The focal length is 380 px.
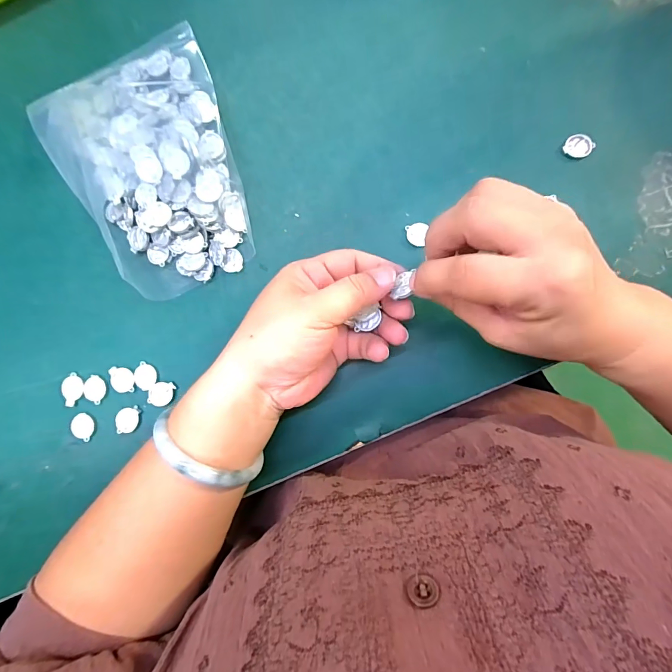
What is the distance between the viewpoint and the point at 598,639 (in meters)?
0.12

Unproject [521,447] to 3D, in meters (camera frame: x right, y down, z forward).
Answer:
(0.097, 0.058, 0.197)

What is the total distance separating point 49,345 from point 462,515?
1.009 feet

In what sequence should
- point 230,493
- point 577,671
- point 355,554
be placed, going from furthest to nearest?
1. point 230,493
2. point 355,554
3. point 577,671

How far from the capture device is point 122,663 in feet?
0.62

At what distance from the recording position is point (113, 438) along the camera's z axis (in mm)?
276

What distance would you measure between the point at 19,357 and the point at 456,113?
37.7cm

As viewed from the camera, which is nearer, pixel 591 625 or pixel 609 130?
pixel 591 625

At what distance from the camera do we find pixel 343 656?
0.449 feet

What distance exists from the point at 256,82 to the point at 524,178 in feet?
0.71

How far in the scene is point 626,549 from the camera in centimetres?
13.8

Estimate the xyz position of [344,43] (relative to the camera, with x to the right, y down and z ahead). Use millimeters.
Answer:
(6, -225, 292)

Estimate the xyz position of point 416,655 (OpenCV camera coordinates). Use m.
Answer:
(0.028, 0.113, 0.134)

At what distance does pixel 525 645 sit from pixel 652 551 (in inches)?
2.24

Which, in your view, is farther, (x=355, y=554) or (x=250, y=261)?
(x=250, y=261)

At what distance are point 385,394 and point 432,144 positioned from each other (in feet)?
0.61

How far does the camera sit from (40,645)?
0.20 meters

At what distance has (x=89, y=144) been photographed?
29.6 cm

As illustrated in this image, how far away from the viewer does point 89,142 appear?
0.30 metres

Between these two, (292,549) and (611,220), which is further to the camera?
(611,220)

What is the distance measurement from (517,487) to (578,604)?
0.05 meters

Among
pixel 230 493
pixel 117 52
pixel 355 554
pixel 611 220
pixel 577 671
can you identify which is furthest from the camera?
pixel 117 52

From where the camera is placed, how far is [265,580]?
17.3 cm
